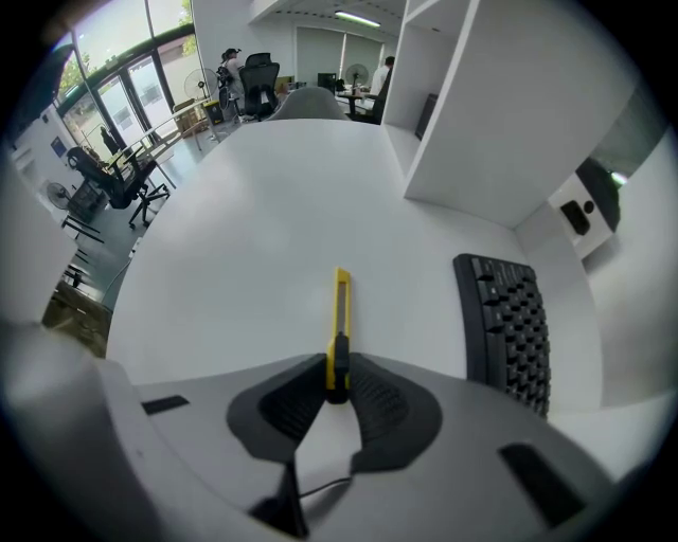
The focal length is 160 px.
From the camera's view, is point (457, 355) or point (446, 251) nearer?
point (457, 355)

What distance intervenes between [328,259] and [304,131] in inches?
12.17

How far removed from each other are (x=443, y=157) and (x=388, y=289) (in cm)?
14.8

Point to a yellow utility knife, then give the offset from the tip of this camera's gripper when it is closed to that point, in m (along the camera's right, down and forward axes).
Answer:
[340, 314], offset (0.007, -0.022, 0.010)

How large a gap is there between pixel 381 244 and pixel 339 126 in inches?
12.98

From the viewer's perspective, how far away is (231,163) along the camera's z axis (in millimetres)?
203

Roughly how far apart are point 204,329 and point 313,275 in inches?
4.03

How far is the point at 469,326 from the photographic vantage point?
113 mm

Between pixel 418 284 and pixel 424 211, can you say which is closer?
pixel 418 284

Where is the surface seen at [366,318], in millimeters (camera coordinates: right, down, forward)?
(20, 34, 119)

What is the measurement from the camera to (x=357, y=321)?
11.8 cm

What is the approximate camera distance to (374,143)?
248mm

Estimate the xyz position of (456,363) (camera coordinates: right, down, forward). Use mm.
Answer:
(97, 75, 106)

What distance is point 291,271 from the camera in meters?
0.131

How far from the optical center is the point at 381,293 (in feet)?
0.419

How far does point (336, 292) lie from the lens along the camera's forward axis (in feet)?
0.399

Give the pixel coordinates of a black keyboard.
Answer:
(509, 328)

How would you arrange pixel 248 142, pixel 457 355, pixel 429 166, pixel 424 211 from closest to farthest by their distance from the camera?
pixel 457 355
pixel 429 166
pixel 424 211
pixel 248 142

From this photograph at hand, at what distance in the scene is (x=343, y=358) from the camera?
0.104 m
